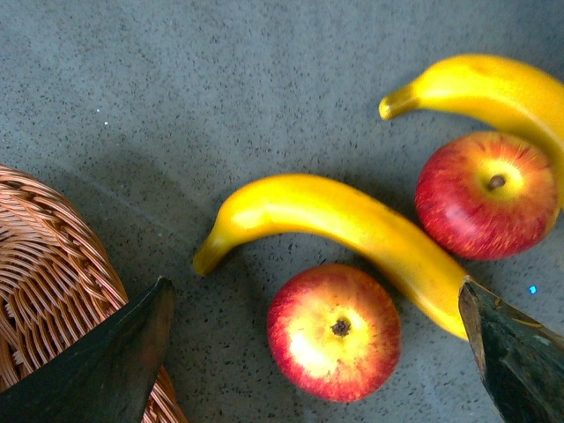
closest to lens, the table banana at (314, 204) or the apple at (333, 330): apple
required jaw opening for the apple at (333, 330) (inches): 2.8
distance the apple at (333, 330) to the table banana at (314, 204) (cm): 8.0
